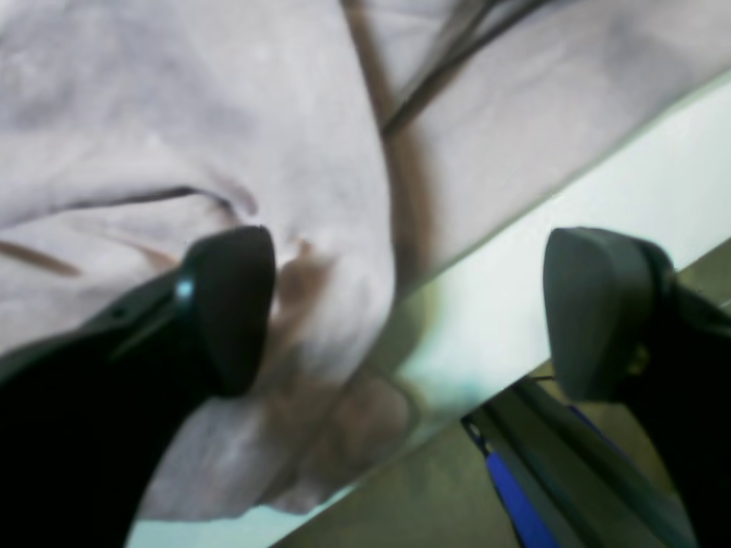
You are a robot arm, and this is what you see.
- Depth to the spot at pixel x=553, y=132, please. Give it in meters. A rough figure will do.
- It's about 0.15 m away.
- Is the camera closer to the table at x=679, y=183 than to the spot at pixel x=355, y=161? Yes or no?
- no
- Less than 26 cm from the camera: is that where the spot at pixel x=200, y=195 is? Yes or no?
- yes
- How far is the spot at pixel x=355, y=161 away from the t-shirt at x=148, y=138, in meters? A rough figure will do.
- About 0.07 m, straight-line.
